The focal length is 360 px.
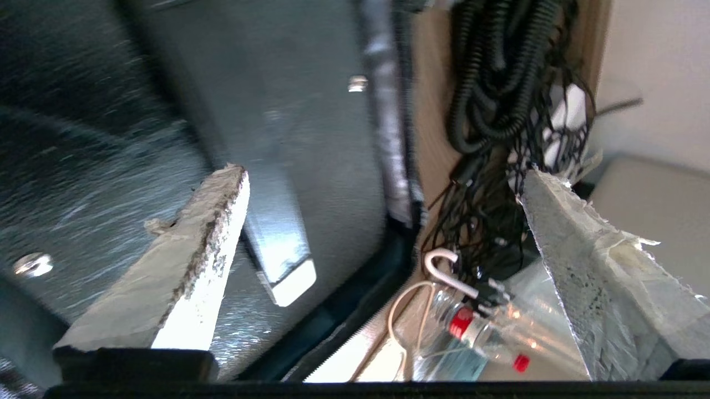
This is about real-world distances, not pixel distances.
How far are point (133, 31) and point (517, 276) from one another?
645 mm

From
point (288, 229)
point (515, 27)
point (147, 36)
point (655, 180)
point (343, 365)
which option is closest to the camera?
point (147, 36)

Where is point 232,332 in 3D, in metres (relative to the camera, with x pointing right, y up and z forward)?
(-0.067, -0.069, 0.189)

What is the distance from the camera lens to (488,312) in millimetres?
606

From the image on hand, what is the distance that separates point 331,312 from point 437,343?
720mm

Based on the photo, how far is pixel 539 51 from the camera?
0.494m

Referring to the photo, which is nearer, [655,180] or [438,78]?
[438,78]

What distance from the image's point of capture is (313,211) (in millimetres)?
195

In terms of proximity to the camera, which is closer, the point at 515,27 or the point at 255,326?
the point at 255,326

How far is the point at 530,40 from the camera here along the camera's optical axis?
468mm

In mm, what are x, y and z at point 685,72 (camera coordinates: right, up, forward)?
(603, 240, 656)

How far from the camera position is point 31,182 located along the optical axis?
0.345 feet

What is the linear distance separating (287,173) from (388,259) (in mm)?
124

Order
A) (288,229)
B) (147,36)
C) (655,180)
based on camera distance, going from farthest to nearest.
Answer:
1. (655,180)
2. (288,229)
3. (147,36)

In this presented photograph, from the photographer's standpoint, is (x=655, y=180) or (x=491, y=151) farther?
(x=655, y=180)

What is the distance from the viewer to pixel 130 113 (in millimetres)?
115

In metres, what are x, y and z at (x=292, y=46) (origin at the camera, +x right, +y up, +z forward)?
(-0.027, 0.063, 0.145)

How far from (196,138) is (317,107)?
5.8cm

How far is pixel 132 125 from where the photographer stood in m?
0.117

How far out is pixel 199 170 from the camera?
13.8 cm

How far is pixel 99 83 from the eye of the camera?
107mm

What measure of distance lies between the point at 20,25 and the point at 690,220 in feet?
3.316

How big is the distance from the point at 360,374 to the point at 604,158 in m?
0.801
